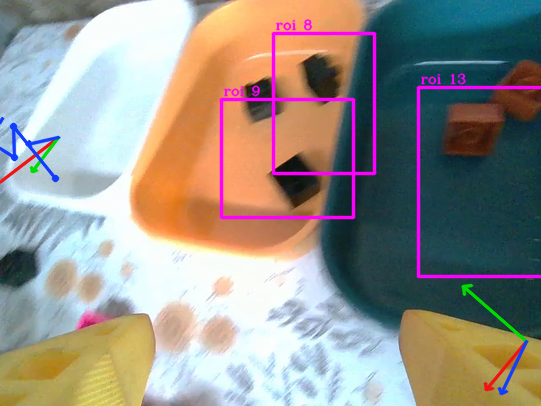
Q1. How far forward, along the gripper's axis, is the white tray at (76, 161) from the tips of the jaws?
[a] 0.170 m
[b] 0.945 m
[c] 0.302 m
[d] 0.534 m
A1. [c]

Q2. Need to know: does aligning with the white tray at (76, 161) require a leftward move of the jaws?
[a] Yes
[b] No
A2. [a]

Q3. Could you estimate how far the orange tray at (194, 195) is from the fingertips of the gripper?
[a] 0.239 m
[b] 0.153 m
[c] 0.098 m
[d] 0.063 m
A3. [a]

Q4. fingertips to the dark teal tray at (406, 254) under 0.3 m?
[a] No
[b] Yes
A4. [b]

